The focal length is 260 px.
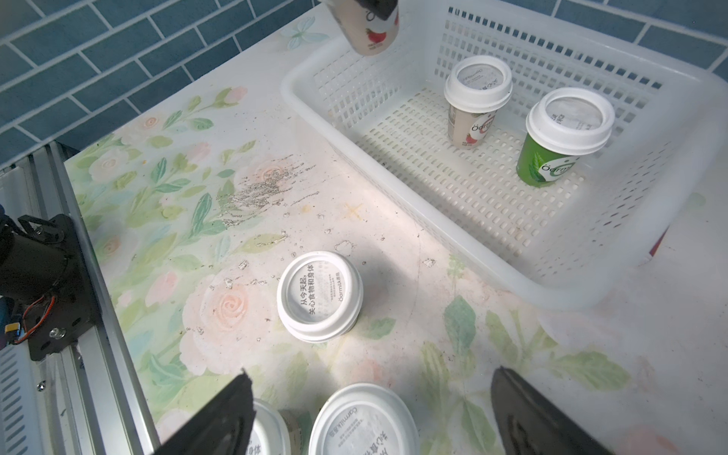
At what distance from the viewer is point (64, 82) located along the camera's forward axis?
44.2cm

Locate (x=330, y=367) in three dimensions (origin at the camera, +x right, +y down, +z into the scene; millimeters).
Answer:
(-36, 122, 252)

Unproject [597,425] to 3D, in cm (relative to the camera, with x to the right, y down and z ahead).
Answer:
(18.8, 14.5, 20.8)

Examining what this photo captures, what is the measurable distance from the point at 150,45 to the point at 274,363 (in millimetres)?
599

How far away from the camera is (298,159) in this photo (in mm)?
379

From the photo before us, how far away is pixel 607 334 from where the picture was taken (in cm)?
23.5

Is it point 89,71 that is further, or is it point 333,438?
point 89,71

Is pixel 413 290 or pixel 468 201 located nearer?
pixel 413 290

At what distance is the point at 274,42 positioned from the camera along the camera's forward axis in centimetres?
53.9

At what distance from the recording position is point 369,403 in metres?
0.17

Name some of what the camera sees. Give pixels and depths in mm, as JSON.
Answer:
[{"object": "basket", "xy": [591, 283], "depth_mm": 158}, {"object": "tan yogurt", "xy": [471, 117], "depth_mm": 287}, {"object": "green yogurt", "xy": [551, 158], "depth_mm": 259}]

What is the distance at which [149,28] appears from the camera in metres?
0.47

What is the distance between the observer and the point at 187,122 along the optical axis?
0.45m

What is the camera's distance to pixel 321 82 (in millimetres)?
302

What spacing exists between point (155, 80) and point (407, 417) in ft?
2.31

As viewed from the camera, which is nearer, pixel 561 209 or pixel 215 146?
pixel 561 209

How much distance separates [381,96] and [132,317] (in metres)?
0.41

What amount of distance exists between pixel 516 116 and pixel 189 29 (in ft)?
2.04
